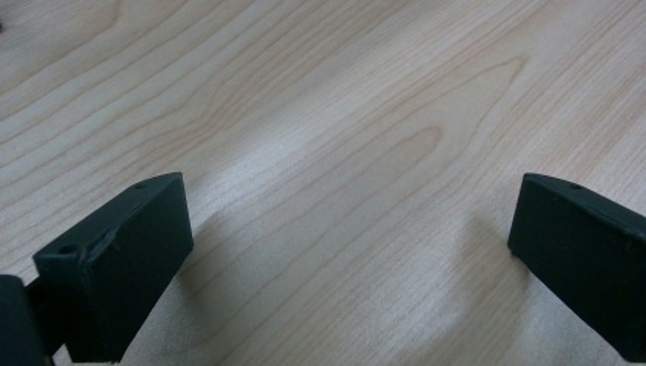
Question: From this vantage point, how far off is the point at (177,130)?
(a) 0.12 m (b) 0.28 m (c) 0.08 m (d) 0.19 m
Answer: (a) 0.12 m

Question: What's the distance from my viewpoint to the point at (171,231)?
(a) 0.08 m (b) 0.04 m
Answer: (a) 0.08 m

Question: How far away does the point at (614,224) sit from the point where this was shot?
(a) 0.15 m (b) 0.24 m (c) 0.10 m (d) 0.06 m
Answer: (d) 0.06 m

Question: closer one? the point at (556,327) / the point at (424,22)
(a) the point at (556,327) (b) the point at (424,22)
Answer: (a) the point at (556,327)

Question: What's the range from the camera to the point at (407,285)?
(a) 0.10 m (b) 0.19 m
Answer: (a) 0.10 m

